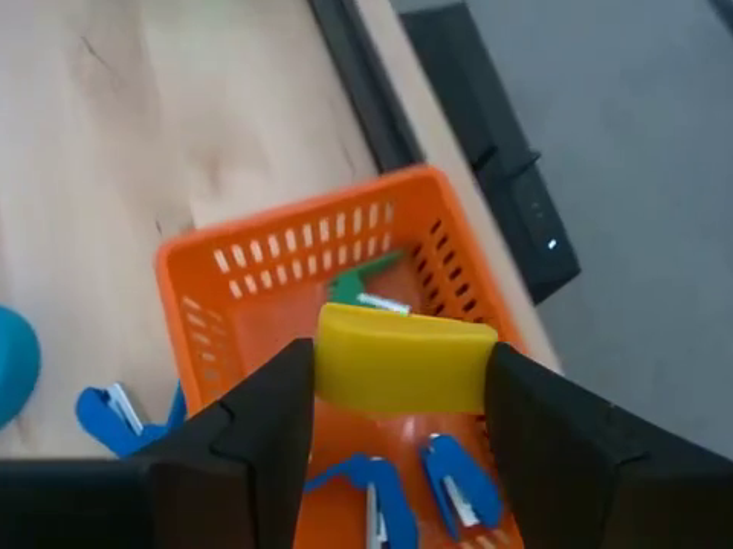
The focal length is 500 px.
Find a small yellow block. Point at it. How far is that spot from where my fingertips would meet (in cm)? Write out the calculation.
Where the fingertips would meet: pixel (399, 360), depth ≈ 10.9 cm
Small yellow block: pixel (400, 363), depth ≈ 9.6 cm
Forward = object depth − fingertip depth = 9.6 − 10.9 = -1.3 cm
Right of the fingertips ≈ -0.1 cm
Down from the fingertips ≈ -0.2 cm
Straight-line distance = √(forward² + right² + down²) = √((-1.3)² + (-0.1)² + (-0.2)²) = 1.3 cm
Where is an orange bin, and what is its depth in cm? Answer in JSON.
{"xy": [248, 272], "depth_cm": 20.7}
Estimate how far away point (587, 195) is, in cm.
121.9
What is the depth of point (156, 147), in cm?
25.4
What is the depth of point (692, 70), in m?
1.36
